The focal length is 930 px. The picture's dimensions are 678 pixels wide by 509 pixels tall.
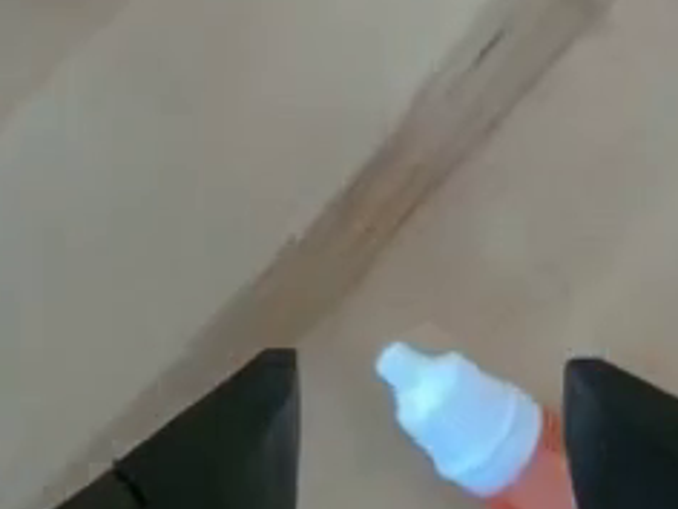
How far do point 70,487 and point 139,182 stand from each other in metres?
0.049

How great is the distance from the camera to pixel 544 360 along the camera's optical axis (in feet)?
0.508

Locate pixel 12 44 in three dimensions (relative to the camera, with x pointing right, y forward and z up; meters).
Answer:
(-0.048, 0.135, 0.031)

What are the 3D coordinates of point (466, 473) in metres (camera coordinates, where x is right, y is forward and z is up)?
(0.019, 0.140, -0.033)

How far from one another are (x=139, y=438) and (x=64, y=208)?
0.124 feet

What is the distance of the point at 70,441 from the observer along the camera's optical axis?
14.6 cm

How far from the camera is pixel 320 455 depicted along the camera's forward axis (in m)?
0.152

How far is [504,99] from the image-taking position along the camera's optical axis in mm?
147

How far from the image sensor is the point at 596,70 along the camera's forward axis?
5.82 inches

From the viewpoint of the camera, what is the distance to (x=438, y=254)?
0.149m

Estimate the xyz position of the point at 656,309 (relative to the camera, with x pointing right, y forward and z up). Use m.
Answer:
(0.053, 0.156, -0.009)

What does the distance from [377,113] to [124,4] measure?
0.041 metres

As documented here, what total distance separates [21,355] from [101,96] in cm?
4.1

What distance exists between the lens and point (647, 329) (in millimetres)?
156

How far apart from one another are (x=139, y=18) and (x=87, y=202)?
0.094 feet

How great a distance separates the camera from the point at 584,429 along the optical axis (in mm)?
99

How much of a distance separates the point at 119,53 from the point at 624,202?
0.084 meters

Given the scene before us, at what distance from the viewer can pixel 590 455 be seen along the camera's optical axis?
9.8 centimetres
